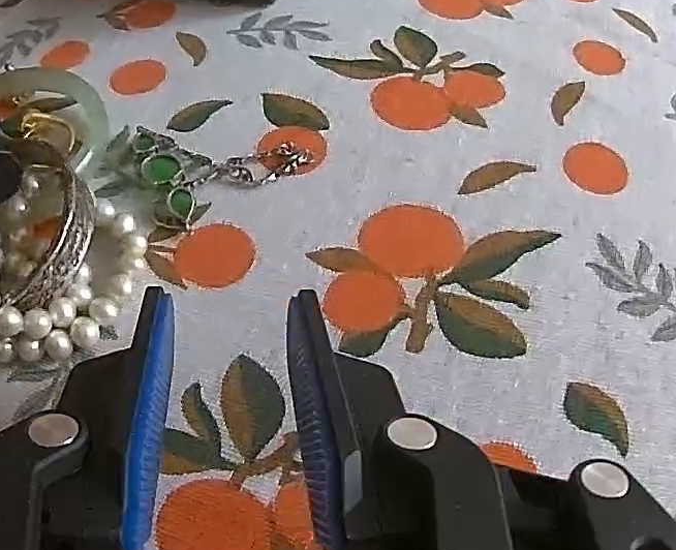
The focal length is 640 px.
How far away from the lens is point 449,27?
22.3 cm

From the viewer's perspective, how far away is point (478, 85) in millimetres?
204

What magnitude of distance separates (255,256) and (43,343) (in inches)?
2.35

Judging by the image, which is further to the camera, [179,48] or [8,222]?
[179,48]

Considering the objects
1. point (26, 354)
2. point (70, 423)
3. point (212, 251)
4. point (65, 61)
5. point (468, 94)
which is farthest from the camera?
point (65, 61)

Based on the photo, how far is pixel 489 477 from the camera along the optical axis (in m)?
0.079

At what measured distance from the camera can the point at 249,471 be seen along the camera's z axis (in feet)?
0.444

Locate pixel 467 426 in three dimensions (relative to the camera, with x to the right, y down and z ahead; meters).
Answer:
(0.030, 0.035, 0.140)

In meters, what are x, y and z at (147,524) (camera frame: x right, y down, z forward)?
(-0.023, 0.034, 0.077)

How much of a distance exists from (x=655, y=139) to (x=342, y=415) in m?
0.154

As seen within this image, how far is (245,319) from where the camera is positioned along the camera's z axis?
0.517 ft

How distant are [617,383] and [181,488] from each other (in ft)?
0.338

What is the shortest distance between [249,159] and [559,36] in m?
0.128

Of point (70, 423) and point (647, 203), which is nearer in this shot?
point (70, 423)

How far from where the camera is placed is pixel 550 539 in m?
0.077

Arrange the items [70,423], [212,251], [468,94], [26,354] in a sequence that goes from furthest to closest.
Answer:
[468,94], [212,251], [26,354], [70,423]

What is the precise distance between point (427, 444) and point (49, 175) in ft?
0.427

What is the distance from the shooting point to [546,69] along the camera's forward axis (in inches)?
8.16

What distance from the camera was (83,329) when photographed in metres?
0.149

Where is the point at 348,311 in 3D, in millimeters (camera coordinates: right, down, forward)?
(3, 9, 158)

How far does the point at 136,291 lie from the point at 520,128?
12.4 centimetres

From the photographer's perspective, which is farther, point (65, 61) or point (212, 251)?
point (65, 61)

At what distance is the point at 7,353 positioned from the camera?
0.145m
